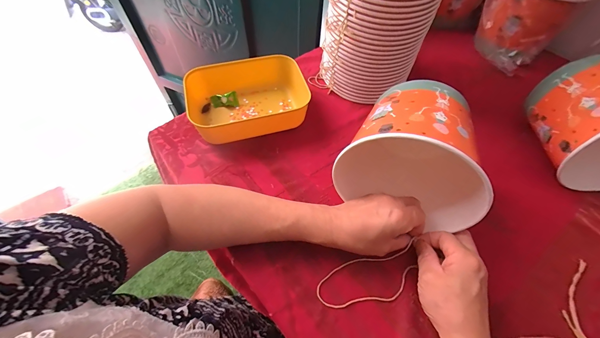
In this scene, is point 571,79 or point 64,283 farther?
point 571,79

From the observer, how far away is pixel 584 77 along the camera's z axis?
360mm

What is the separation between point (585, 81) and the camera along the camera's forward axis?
0.356 m

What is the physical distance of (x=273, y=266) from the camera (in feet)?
1.071

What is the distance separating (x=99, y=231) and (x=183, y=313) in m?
0.108

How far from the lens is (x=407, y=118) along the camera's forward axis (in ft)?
0.875

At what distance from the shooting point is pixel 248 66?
1.561 ft

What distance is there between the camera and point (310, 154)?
42.5cm

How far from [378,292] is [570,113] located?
0.360 meters

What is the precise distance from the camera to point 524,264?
1.089 ft

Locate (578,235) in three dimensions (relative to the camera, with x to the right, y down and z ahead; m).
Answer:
(0.381, 0.091, 0.354)

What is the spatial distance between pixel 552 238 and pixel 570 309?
0.087 m

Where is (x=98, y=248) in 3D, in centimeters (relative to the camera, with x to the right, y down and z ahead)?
(-17.2, 6.8, 22.0)

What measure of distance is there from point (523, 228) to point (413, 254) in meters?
0.169

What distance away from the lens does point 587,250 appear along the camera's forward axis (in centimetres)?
34.4

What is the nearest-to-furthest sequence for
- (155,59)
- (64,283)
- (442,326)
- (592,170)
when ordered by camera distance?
(64,283) < (442,326) < (592,170) < (155,59)

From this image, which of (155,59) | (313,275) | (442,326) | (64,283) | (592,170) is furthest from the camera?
(155,59)

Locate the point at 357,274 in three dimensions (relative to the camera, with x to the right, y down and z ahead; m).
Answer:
(0.071, 0.131, 0.321)

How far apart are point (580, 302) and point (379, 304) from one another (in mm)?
245

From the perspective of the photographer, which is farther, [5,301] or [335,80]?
[335,80]

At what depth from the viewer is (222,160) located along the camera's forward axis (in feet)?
1.364

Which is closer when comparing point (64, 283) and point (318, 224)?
point (64, 283)

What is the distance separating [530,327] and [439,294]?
140mm
